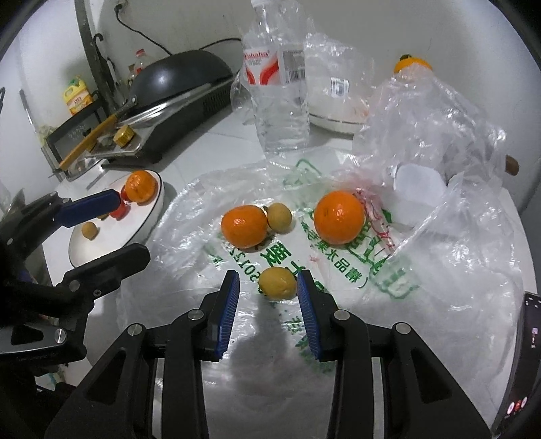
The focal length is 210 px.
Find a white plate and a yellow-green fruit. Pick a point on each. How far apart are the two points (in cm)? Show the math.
White plate: pixel (117, 238), depth ~ 22.2 cm
Yellow-green fruit: pixel (277, 281), depth ~ 14.3 cm
Difference in the image plane ~ 20.5 cm
Depth difference = 22.2 - 14.3 = 7.9 cm
Straight-line distance = sqrt(difference in the image plane**2 + depth difference**2) = sqrt(20.5**2 + 7.9**2) = 22.0 cm
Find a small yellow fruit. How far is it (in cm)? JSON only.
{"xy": [89, 229], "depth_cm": 21.8}
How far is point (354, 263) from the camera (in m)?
0.163
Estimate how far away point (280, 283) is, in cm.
14.1
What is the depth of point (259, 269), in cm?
17.6
